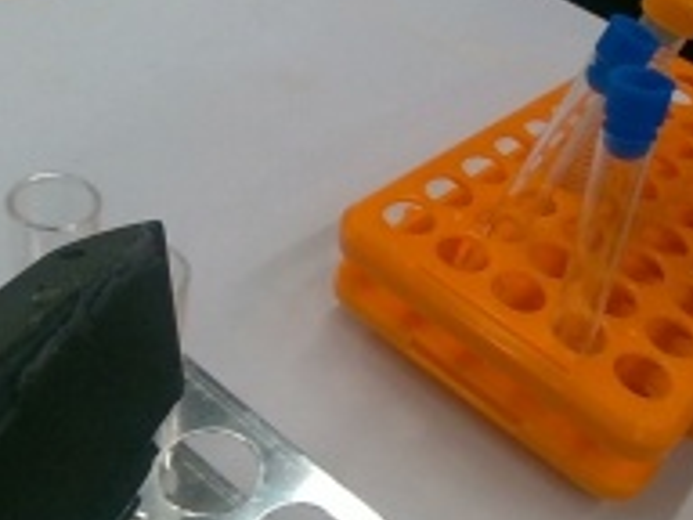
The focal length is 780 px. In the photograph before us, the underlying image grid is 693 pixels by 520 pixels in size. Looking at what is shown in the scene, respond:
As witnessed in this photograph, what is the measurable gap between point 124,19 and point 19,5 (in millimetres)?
49

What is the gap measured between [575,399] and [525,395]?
25 millimetres

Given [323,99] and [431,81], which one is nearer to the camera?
[323,99]

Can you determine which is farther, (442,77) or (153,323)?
(442,77)

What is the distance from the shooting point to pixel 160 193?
32.2cm

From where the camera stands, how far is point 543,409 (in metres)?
0.232

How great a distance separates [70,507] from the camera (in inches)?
2.95

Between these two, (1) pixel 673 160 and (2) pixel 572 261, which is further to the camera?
(1) pixel 673 160

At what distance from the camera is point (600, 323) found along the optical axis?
0.232 m

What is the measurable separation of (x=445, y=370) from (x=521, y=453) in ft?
0.122

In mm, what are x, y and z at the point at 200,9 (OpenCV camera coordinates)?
(-78, -137, 438)

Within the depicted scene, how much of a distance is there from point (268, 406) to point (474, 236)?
0.085 metres

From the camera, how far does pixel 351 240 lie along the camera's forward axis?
9.87 inches

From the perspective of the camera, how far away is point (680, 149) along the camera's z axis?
32.2cm

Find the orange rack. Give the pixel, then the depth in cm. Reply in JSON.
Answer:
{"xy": [554, 330], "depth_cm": 22.6}

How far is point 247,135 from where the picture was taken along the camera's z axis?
0.359 metres

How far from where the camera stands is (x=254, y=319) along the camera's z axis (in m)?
0.279

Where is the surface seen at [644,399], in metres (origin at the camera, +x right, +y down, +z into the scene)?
(0.089, 0.042, 0.225)
